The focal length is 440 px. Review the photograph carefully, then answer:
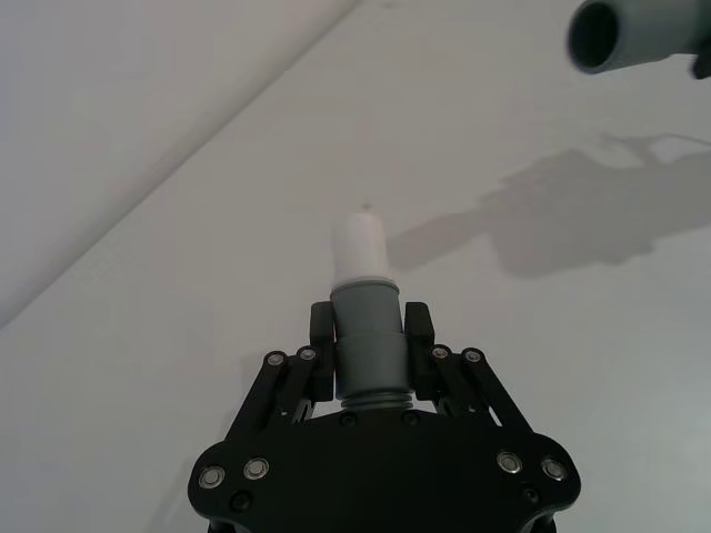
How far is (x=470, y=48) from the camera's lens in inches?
16.99

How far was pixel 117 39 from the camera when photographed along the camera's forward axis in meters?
0.281

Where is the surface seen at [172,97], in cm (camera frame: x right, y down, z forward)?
(-14.1, -13.3, 33.8)

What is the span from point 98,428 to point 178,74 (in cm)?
25.7

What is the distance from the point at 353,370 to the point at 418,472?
0.051 m

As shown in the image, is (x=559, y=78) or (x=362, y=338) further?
(x=559, y=78)

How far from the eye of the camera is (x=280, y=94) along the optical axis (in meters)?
0.389

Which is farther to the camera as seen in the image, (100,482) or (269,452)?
(100,482)

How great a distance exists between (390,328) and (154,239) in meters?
0.212

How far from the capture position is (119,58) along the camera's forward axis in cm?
28.8

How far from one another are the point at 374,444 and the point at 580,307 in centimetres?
20.8

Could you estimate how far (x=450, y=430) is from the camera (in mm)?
108

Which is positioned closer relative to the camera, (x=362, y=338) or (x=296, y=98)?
(x=362, y=338)

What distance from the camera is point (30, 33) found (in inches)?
9.32

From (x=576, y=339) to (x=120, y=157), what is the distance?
32.8 cm

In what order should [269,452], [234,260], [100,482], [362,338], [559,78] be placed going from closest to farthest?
[269,452]
[362,338]
[100,482]
[234,260]
[559,78]

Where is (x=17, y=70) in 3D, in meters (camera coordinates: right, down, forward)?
(-0.185, -0.109, 0.238)

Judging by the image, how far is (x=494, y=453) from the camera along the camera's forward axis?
0.104 m

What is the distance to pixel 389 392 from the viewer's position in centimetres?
14.0

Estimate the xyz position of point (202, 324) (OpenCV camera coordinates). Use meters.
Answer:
(-0.090, 0.033, 0.258)

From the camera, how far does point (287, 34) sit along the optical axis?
426 millimetres

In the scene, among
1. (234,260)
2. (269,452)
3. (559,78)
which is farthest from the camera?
(559,78)

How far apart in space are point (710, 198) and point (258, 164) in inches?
13.05
